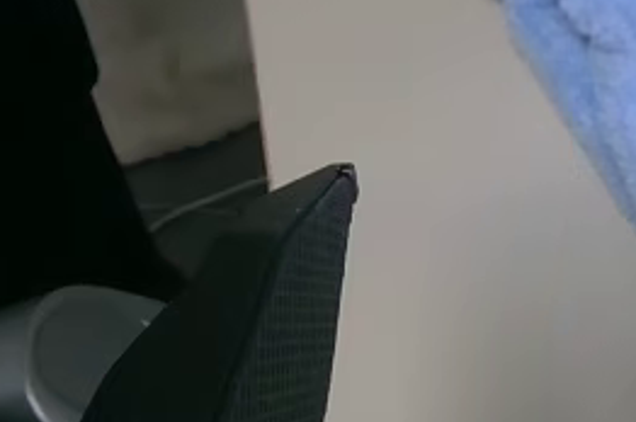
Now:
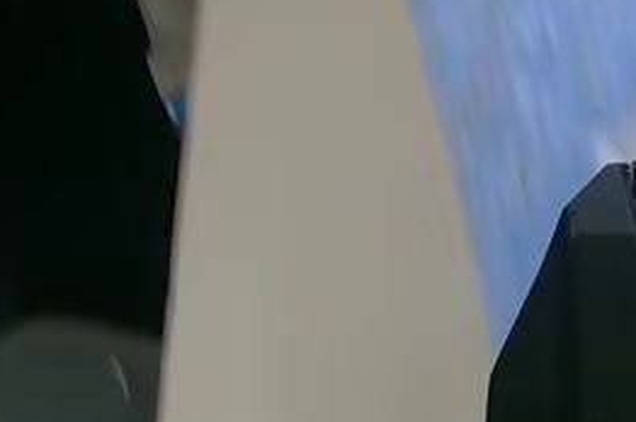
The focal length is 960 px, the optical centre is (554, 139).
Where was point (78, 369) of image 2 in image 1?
[107, 327]
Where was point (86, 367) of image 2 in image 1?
[113, 325]
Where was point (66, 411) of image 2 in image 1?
[101, 363]
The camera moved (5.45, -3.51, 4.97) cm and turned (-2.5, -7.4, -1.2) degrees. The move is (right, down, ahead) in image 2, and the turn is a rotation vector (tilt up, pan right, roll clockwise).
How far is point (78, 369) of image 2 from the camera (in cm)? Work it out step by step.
Match in image 1: (107, 327)
Lens distortion: small
Corrected for the turn = (107, 327) rotated by (2.5, 7.4, 1.2) degrees = (249, 268)
Shift in x = 249 - 78 = 171 px
Pixels from centre = 249 - 554 = -305 px
Depth = (focal length * move right - pixels from centre * move ahead) / shift = (960 * 5.45 - (-305) * 4.97) / 171 = (5232 - (-1515.85)) / 171 = 6747.85 / 171 = 39.5 cm
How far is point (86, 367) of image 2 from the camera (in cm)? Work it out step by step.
Match in image 1: (113, 325)
Lens distortion: small
Corrected for the turn = (113, 325) rotated by (2.5, 7.4, 1.2) degrees = (255, 266)
Shift in x = 255 - 86 = 169 px
Pixels from centre = 255 - 554 = -299 px
Depth = (focal length * move right - pixels from centre * move ahead) / shift = (960 * 5.45 - (-299) * 4.97) / 169 = (5232 - (-1486.03)) / 169 = 6718.03 / 169 = 39.8 cm
